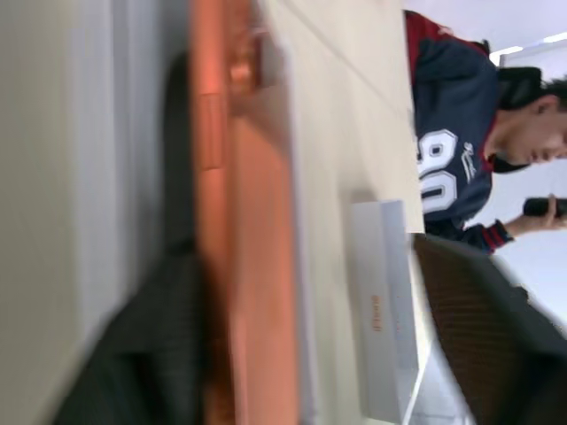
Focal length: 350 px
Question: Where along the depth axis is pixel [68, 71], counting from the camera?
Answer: It's 98 mm away.

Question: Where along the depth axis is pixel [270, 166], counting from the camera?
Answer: It's 142 mm away.

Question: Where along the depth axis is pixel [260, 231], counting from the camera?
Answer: It's 129 mm away.

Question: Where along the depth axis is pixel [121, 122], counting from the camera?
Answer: It's 107 mm away.

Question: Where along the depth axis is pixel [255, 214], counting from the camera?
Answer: It's 122 mm away.

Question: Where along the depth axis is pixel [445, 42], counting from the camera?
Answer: It's 807 mm away.

